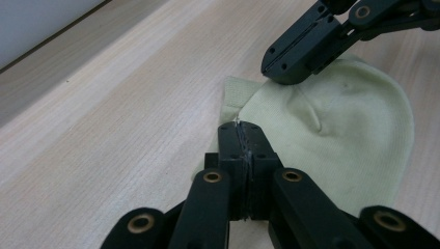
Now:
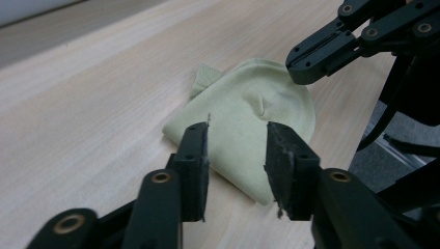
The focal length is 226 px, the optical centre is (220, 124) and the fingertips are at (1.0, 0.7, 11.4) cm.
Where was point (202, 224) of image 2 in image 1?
out of view
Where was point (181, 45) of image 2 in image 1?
[199, 50]
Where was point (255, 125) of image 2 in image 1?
[315, 145]
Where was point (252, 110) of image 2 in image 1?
[305, 126]
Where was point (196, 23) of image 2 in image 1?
[213, 16]
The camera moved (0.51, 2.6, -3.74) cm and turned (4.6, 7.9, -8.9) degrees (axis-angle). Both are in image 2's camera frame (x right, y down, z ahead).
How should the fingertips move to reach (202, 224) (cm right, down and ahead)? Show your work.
Same point in image 1: out of view, so can't triangulate
Depth by eye ≈ 12.8 cm
Right of the camera = (x - centre x) * depth / focal length = (202 - 220) * 12.8 / 226 = -1.0 cm
Down from the camera = (y - centre y) * depth / focal length = (224 - 124) * 12.8 / 226 = 5.7 cm
From the fingertips = (right, down, depth) - fingertips = (-1.0, 5.7, 12.8) - (1.0, 0.7, 11.4) = (-2.0, 5.0, 1.4) cm
Between the fingers? no
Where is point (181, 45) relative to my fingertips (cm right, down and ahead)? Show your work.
Same point in image 1: (199, 50)
Lens distortion: small
With the camera's turn undone = (199, 50) rotated by (-4.6, -7.9, 8.9) degrees = (178, 64)
Disparity in y = 64 - 45 = 19 px
Pixels from centre = 64 - 124 = -60 px
Depth = (focal length * move down - pixels from centre * move ahead) / disparity = (226 * 2.6 - (-60) * (-3.74)) / 19 = (587.6 - 224.4) / 19 = 363.2 / 19 = 19.1 cm
Right of the camera = (x - centre x) * depth / focal length = (181 - 220) * 19.1 / 226 = -3.3 cm
Down from the camera = (y - centre y) * depth / focal length = (45 - 124) * 19.1 / 226 = -6.7 cm
From the fingertips = (right, down, depth) - fingertips = (-3.3, -6.7, 19.1) - (1.0, 0.7, 11.4) = (-4.3, -7.4, 7.7) cm
Between the fingers? no
